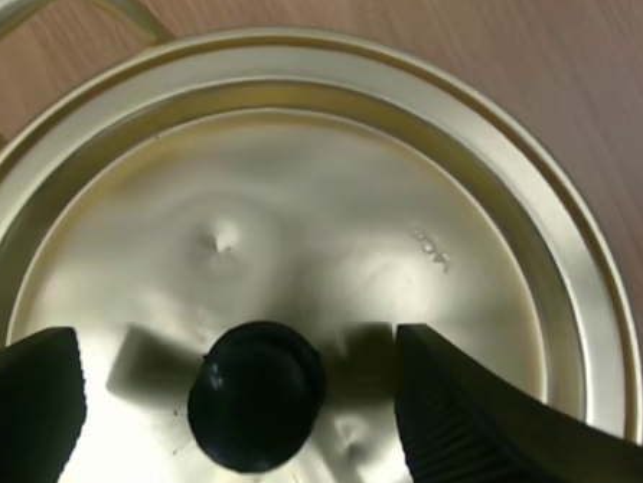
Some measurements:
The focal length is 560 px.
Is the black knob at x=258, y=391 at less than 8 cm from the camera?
nope
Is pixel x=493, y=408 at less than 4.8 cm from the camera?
nope
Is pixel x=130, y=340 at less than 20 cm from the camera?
yep
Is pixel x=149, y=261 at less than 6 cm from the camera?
nope
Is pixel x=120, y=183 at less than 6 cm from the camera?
nope
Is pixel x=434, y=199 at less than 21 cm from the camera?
yep
